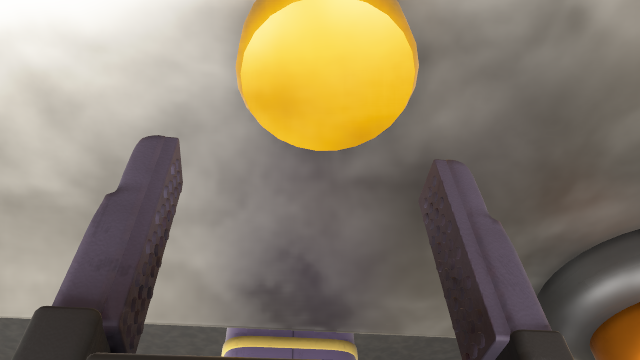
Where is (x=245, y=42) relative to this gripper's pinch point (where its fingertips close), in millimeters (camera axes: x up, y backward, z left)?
(39, -10, 19)

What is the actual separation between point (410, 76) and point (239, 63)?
5.5cm

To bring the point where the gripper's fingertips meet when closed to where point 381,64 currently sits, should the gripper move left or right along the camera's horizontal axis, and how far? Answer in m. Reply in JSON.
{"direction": "right", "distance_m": 0.023}

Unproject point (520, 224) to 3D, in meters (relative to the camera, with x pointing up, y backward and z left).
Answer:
(-0.022, -0.228, -0.099)

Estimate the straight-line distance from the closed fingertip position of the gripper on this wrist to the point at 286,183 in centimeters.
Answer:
7.5

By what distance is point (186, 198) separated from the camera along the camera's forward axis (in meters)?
0.21

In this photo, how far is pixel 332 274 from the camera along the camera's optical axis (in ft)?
0.82

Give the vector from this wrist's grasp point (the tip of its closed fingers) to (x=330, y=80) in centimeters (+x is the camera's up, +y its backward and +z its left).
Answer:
(2.9, -1.5, -0.7)

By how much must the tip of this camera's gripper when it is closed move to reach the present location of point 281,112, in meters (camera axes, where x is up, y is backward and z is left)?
(0.020, -0.022, 0.009)

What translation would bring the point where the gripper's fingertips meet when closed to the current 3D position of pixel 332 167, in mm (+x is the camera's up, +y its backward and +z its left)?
(3, -69, -9)

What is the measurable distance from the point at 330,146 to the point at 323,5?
0.05 meters

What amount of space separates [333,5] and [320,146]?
51 mm

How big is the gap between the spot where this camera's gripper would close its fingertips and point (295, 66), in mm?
34

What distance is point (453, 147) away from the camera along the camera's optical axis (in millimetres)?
194

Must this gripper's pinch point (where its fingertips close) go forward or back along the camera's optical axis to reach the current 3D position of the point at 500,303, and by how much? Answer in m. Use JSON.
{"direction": "back", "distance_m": 0.037}

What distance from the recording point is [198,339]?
1944 millimetres

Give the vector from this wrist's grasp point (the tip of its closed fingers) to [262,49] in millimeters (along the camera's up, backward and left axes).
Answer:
(37, -9, 14)

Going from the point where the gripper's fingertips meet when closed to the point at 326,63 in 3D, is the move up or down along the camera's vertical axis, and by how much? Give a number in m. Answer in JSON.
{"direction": "up", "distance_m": 0.033}

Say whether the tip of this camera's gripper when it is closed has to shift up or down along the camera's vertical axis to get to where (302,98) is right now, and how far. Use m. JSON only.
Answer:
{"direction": "up", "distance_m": 0.024}

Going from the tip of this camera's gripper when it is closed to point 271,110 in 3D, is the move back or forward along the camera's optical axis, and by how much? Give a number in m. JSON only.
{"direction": "forward", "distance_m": 0.022}
